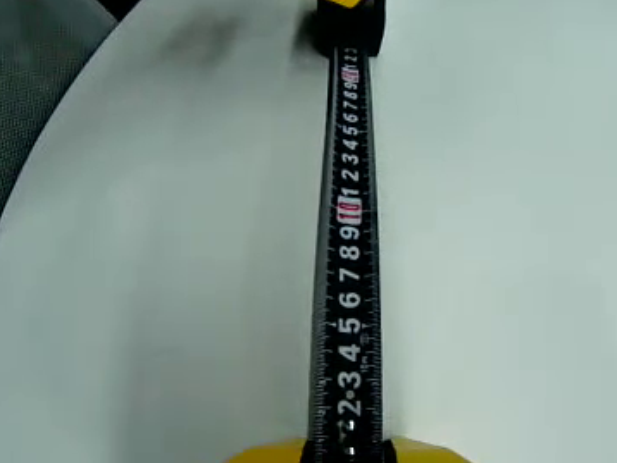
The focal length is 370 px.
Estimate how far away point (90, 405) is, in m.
0.134
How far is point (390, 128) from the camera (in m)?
0.189
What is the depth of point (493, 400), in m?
0.132
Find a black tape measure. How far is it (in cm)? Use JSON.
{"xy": [347, 379], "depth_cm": 11.8}
